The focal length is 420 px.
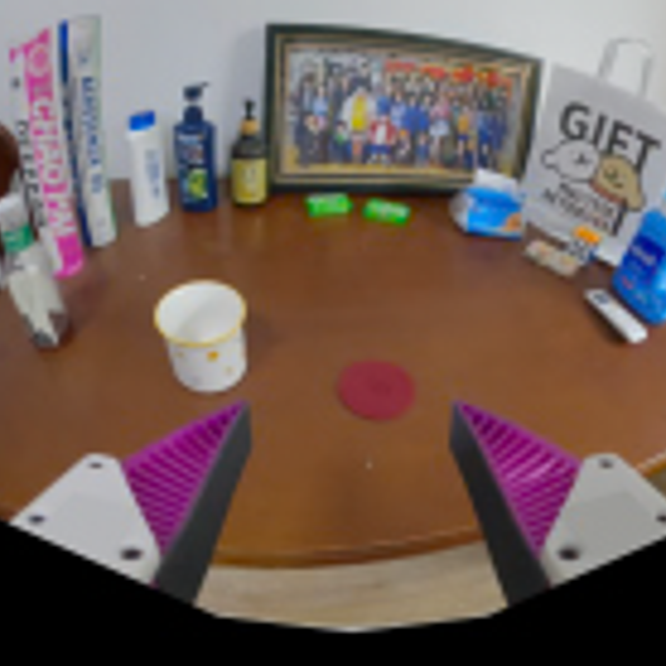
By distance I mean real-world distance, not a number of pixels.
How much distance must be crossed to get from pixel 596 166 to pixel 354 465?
69.3 cm

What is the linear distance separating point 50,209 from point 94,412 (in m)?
0.308

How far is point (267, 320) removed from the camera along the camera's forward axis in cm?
56.0

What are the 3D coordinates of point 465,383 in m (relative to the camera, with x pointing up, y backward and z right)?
(-0.067, -0.504, 0.162)

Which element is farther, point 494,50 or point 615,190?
point 494,50

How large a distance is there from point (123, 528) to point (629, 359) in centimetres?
67.4

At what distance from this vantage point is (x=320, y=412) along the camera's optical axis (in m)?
0.463

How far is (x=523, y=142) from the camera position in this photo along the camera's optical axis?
32.32 inches

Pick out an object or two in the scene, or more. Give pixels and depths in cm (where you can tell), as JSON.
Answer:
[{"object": "white cup", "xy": [205, 335]}, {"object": "bottles", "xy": [195, 156], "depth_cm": 66.8}, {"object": "table", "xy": [345, 436], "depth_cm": 44.3}]

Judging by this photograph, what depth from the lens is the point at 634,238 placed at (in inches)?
23.38

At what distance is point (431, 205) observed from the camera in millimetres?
842

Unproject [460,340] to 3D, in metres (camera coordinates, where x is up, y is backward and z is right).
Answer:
(-0.014, -0.559, 0.173)

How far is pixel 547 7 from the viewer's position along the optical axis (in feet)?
2.182

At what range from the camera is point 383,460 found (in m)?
0.424

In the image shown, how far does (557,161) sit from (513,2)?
1.307 feet

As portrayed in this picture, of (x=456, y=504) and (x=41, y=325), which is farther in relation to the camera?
(x=41, y=325)

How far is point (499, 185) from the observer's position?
712 mm

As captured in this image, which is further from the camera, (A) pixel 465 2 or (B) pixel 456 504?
(A) pixel 465 2
